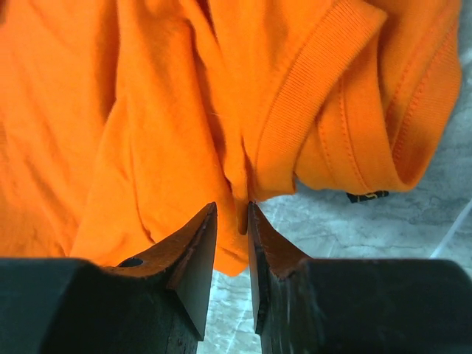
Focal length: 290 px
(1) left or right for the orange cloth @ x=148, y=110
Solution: Left.
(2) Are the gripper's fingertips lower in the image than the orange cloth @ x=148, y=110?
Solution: Yes.
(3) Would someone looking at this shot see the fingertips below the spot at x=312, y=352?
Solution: No.
